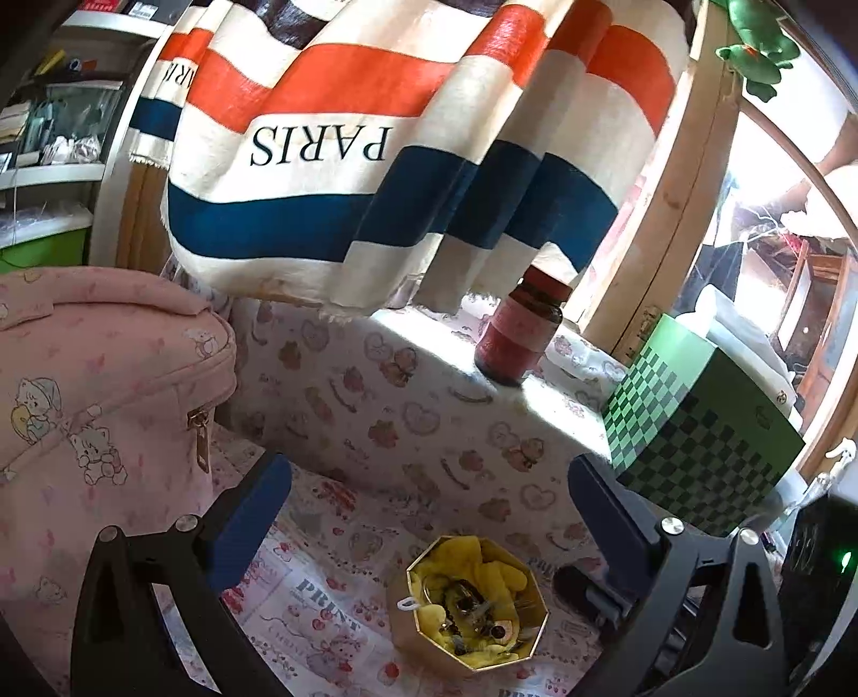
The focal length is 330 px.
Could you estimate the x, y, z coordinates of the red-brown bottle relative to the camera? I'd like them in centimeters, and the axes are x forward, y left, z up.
(26.4, -7.5, 1.8)
